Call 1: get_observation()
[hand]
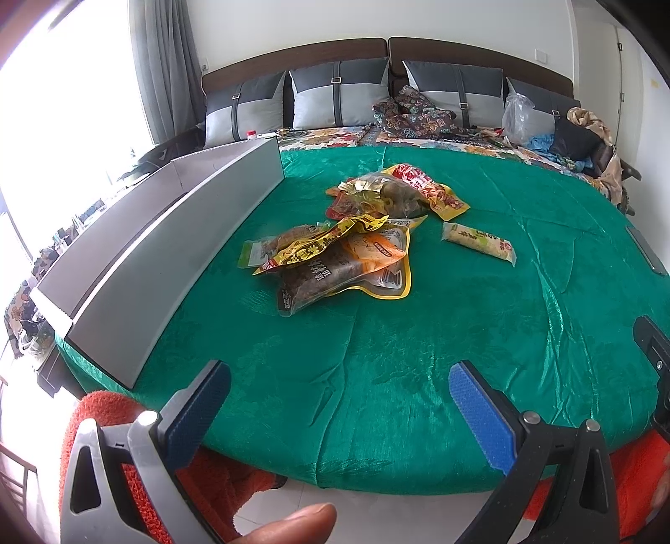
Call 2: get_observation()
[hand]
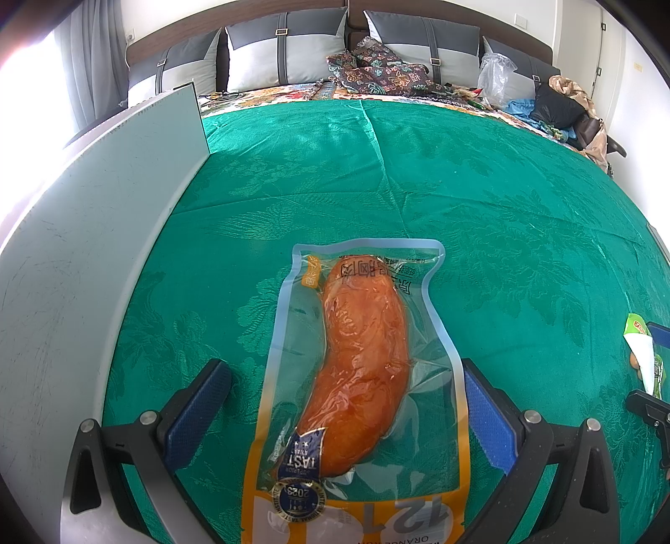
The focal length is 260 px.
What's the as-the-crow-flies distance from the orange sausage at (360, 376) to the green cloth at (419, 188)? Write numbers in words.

Seventeen centimetres

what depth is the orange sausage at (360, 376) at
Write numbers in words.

Nine centimetres

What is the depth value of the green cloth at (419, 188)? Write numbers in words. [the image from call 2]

Twenty centimetres

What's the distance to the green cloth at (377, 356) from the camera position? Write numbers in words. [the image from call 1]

Twenty-one centimetres

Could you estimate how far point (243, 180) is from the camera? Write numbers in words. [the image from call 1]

Thirty-seven centimetres

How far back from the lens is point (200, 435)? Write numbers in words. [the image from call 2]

Seven centimetres

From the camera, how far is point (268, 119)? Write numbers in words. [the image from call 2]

Thirty-two centimetres

